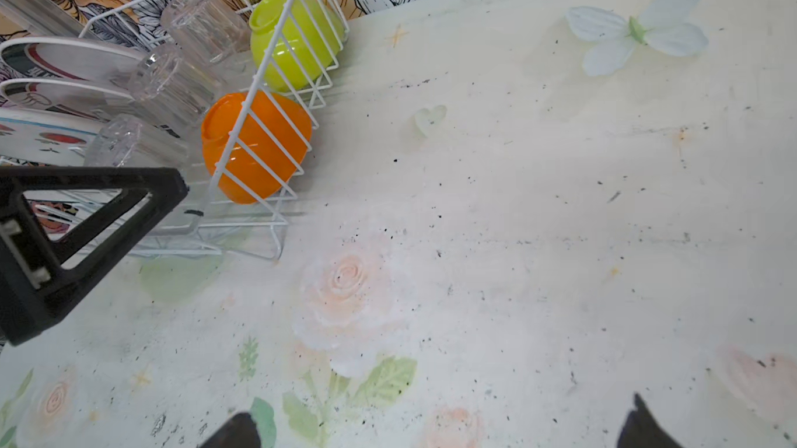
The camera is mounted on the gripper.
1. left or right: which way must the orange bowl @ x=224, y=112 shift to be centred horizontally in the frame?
right
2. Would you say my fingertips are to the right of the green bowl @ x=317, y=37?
yes
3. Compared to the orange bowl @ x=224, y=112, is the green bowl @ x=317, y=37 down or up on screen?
up
